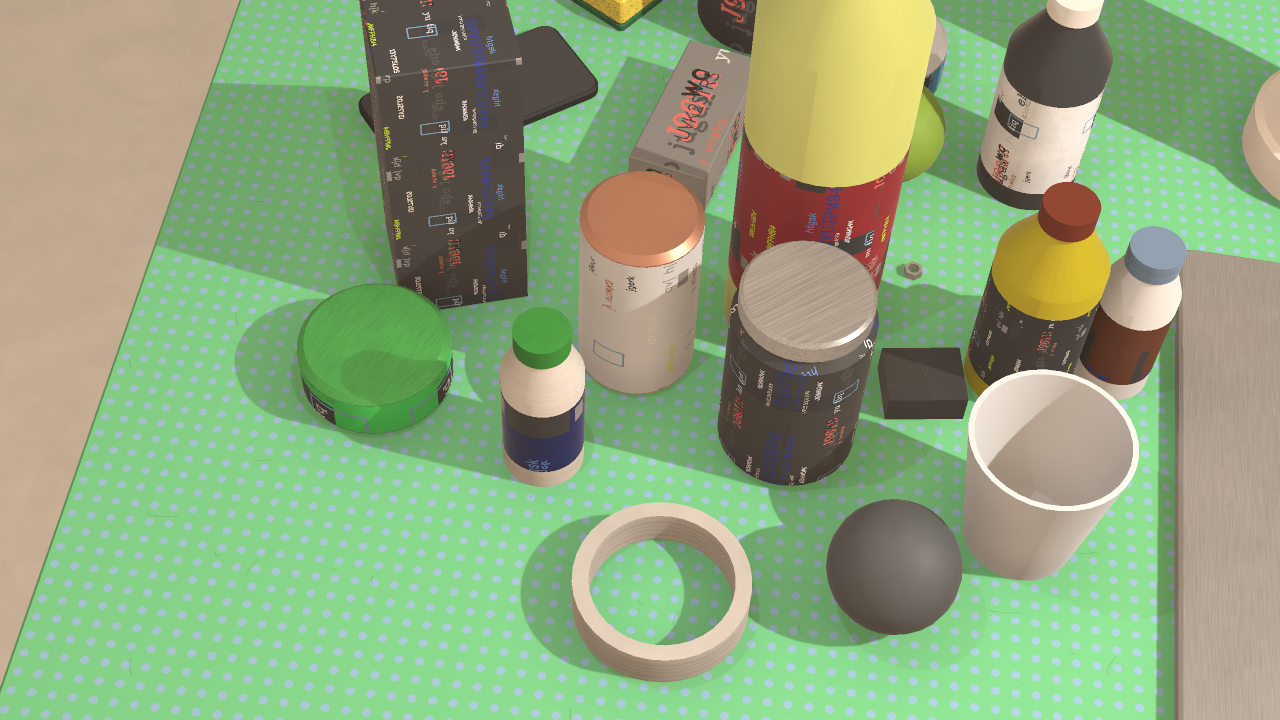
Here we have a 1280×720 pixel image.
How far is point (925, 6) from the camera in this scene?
89.8 centimetres

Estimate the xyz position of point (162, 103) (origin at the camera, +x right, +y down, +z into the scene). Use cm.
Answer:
(-60.1, -32.3, 234.9)

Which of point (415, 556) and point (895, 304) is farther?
point (895, 304)

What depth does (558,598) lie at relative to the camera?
3.211ft

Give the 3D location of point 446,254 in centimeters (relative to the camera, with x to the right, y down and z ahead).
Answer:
(-10.9, -5.9, 105.0)

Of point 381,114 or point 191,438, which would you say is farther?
point 191,438

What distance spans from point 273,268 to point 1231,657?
57.8 cm

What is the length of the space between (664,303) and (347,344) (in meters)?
0.18

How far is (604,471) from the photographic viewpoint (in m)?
1.03

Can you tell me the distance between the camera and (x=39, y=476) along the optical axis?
6.616 feet

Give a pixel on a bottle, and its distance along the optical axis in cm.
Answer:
(1040, 290), 97.6 cm

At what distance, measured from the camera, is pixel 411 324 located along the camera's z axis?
1.04m

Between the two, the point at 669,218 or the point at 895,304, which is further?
the point at 895,304

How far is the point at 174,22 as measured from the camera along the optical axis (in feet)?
7.99

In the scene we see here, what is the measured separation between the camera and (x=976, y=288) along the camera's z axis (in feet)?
3.65

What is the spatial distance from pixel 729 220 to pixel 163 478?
1.208ft

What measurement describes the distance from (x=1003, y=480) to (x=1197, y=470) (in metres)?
0.11

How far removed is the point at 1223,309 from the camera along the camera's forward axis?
1.09m
